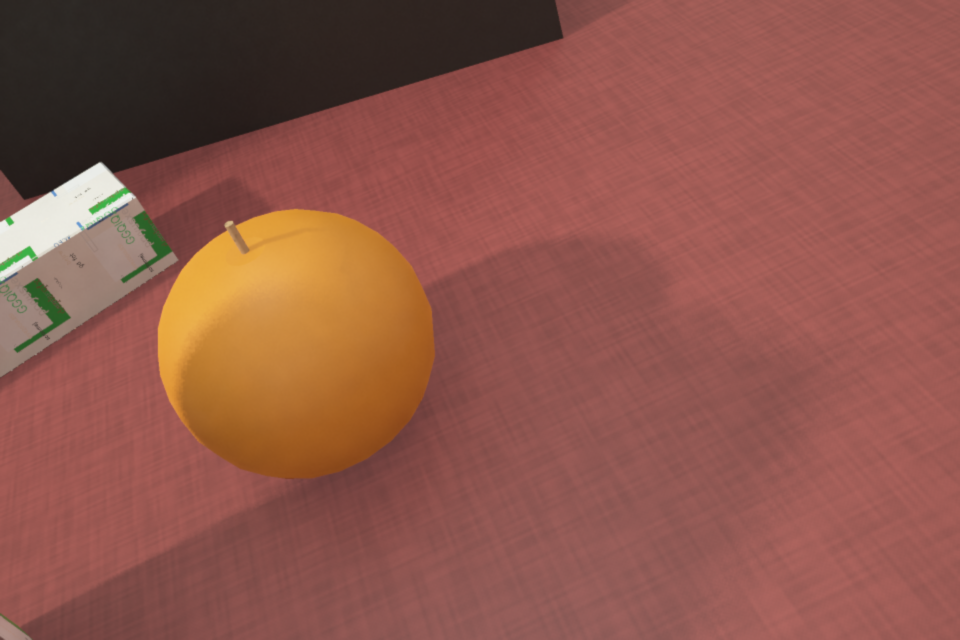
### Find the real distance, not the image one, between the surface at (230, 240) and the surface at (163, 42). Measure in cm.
21.7 centimetres

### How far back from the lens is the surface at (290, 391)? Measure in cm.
23.5 centimetres

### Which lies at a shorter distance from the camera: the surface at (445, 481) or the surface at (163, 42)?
The surface at (445, 481)

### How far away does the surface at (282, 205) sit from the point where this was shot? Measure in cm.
40.5 centimetres

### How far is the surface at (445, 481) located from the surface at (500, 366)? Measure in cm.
4.7 centimetres

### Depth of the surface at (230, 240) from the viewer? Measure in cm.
25.6 centimetres

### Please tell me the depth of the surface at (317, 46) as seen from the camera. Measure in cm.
43.4 centimetres

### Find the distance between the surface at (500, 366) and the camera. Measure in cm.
29.8 centimetres

